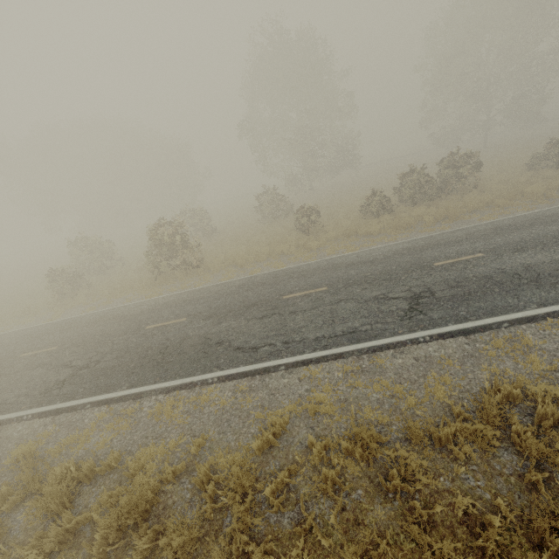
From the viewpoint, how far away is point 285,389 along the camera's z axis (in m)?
7.01

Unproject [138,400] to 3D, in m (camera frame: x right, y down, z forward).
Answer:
(-4.00, 3.43, 7.93)

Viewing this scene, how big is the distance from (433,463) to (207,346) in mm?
6809

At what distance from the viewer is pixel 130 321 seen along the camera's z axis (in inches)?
495

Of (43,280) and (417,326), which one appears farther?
(43,280)

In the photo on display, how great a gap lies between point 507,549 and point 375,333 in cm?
466

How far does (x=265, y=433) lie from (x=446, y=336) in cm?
515

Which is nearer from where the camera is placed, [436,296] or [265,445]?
[265,445]

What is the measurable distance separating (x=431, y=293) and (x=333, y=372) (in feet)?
14.3

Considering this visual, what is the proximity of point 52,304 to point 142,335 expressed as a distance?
1172 cm

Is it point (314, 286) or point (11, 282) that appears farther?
point (11, 282)

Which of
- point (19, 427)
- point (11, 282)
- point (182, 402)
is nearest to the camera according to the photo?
point (182, 402)

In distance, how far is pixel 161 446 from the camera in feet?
20.7

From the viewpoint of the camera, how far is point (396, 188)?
63.6 feet

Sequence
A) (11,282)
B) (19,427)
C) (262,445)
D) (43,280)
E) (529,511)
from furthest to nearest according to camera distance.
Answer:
(11,282) → (43,280) → (19,427) → (262,445) → (529,511)

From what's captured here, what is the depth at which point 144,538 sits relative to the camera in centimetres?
450

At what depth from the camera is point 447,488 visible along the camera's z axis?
4383 millimetres

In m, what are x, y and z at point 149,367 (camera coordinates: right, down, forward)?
(-4.18, 2.83, 9.00)

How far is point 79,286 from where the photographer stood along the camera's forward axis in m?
20.8

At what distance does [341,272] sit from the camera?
39.3ft

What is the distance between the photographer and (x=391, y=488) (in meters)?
4.43
